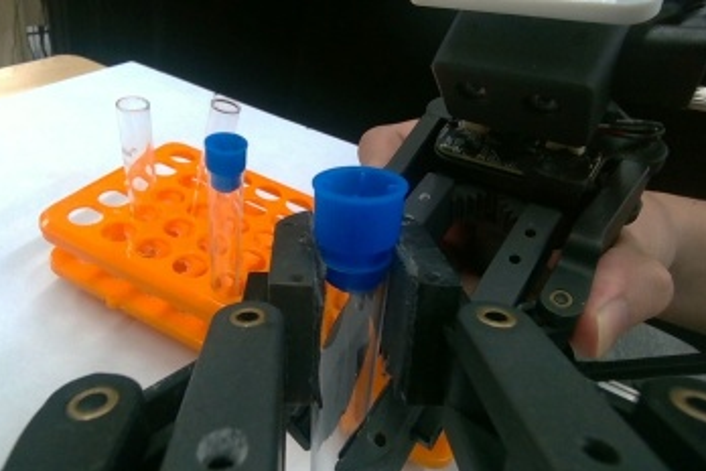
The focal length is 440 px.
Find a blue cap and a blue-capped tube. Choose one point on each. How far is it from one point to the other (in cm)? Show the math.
Blue cap: at (351, 250), depth ≈ 8.9 cm
Blue-capped tube: at (226, 145), depth ≈ 16.6 cm
Offset in the image plane ≈ 5.4 cm
Depth offset = 16.6 - 8.9 = 7.7 cm
Straight-line distance = sqrt(offset in the image plane^2 + depth offset^2) = sqrt(5.4^2 + 7.7^2) = 9.4 cm
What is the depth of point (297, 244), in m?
0.095
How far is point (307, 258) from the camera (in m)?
0.088
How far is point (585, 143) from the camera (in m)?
0.123
